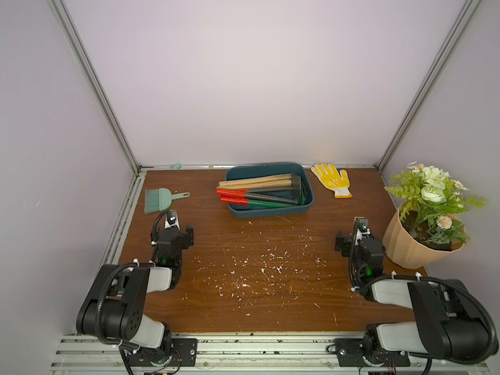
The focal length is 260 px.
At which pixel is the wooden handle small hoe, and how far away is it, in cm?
(295, 181), 113.5 cm
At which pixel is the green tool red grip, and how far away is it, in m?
(229, 201), 0.995 m
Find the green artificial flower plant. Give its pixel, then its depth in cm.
(432, 207), 74.4 cm
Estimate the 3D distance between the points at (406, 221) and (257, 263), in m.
0.517
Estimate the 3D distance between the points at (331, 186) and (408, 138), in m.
0.369
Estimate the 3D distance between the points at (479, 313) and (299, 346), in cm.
48.9
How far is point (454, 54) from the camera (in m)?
0.832
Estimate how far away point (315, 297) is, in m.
0.860
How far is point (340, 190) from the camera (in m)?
1.128
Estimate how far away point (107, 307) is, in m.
0.454
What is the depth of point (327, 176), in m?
1.201
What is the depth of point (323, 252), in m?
0.957
